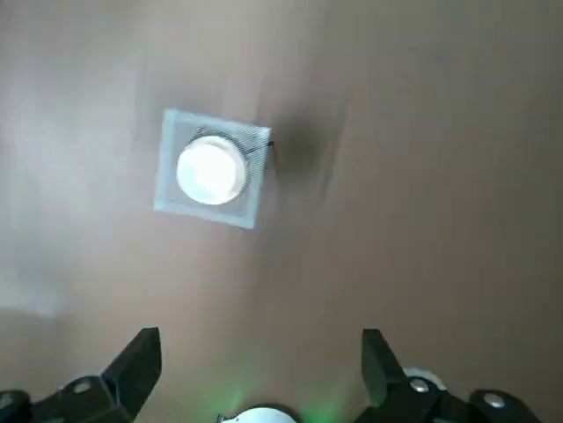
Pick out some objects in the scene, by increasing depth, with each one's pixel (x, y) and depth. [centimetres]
- white round object: [211, 169]; 39.8 cm
- light blue mesh basket: [179, 129]; 40.6 cm

